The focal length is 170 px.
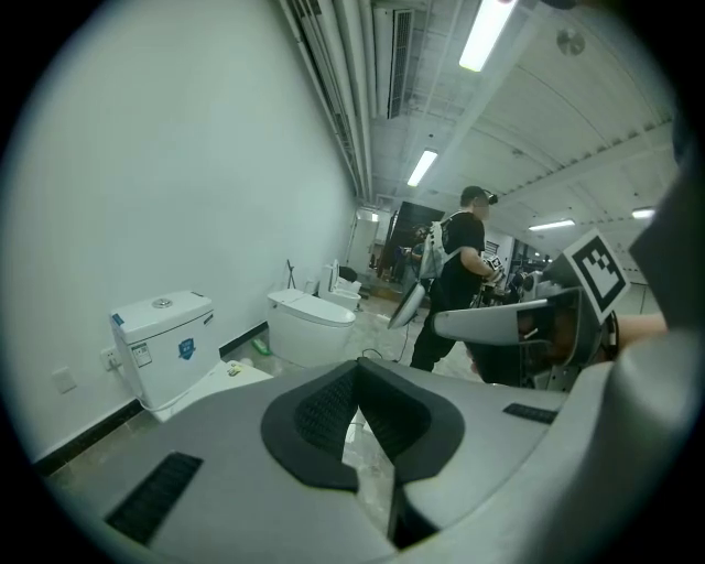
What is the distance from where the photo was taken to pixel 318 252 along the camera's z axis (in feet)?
8.756

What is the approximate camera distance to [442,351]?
1064mm

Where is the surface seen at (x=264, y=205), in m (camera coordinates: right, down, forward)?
(-0.708, -0.599, 1.173)

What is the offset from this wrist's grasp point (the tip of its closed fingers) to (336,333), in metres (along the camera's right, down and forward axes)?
(-0.131, 0.319, 1.035)

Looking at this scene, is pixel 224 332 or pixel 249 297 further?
pixel 249 297

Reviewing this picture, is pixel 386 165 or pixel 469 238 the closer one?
pixel 469 238

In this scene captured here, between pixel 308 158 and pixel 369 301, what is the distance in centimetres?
292.0

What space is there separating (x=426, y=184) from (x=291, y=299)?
138.40 inches

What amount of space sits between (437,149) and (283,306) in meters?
3.031

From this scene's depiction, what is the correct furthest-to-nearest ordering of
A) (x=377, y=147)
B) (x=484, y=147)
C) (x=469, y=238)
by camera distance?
1. (x=377, y=147)
2. (x=484, y=147)
3. (x=469, y=238)

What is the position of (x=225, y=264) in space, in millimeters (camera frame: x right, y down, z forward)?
(-846, -103, 939)

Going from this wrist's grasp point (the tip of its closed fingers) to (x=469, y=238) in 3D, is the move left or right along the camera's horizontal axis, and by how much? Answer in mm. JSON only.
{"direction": "right", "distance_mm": 678}

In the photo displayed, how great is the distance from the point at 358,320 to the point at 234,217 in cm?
204.7

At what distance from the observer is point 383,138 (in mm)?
2162

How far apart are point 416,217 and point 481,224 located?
4.017 meters

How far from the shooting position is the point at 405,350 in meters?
1.848

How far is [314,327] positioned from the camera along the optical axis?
1.121 metres

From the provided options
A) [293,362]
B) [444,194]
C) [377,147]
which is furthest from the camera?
[444,194]

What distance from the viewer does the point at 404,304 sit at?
1.130m

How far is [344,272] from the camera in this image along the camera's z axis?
9.632 ft

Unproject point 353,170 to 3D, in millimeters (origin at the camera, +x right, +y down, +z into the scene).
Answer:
(-18, -2121, 2863)

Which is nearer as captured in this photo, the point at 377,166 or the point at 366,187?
the point at 377,166

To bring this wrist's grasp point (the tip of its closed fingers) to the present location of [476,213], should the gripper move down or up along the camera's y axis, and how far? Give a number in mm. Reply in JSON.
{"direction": "up", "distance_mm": 503}

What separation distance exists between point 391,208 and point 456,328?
483.2 cm

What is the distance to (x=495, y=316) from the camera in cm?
10.3

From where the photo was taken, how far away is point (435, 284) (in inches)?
40.34

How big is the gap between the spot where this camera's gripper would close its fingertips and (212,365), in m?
0.717
